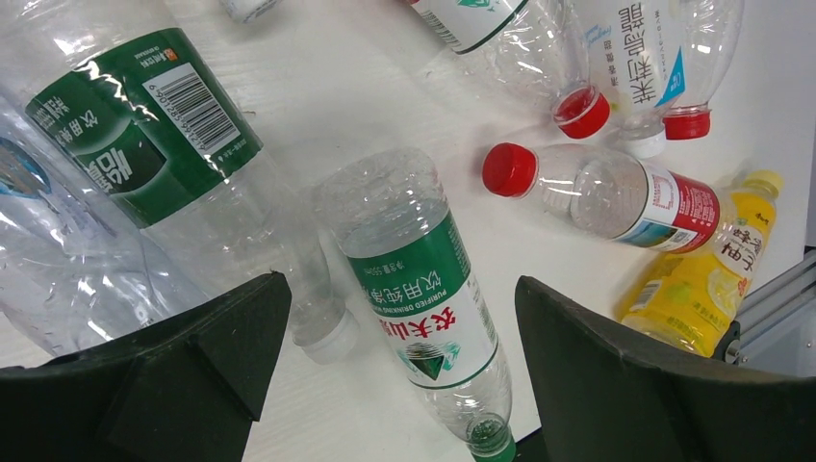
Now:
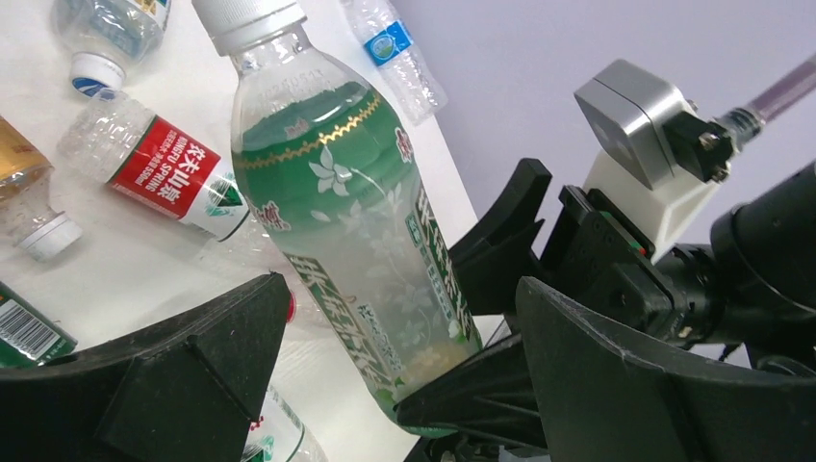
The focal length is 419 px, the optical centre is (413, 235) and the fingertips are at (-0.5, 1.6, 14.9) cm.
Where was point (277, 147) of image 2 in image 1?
out of view
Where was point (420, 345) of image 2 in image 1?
out of view
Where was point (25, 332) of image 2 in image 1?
[197, 116]
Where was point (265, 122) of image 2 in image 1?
out of view
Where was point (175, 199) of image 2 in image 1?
out of view
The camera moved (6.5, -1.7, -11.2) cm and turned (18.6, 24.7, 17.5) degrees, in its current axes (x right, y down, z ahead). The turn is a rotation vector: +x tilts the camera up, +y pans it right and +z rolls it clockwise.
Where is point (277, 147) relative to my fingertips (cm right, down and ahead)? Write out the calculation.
In image 1: out of view, so can't triangulate
Depth ≈ 13.8 cm
Right of the camera = (x − centre x) × depth / focal length = (277 − 413) × 13.8 / 419 = -4.5 cm
Down from the camera = (y − centre y) × depth / focal length = (147 − 235) × 13.8 / 419 = -2.9 cm
From the fingertips = (right, down, depth) − fingertips = (-4.5, -2.9, 13.8) − (-0.5, 1.6, 14.9) = (-4.0, -4.5, -1.1) cm
Between the fingers? no
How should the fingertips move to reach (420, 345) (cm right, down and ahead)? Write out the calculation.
In image 1: out of view, so can't triangulate
Depth ≈ 19.0 cm
Right of the camera = (x − centre x) × depth / focal length = (420 − 413) × 19.0 / 419 = 0.3 cm
Down from the camera = (y − centre y) × depth / focal length = (345 − 235) × 19.0 / 419 = 5.0 cm
From the fingertips = (right, down, depth) − fingertips = (0.3, 5.0, 19.0) − (-0.5, 1.6, 14.9) = (0.8, 3.4, 4.1) cm
Between the fingers? no
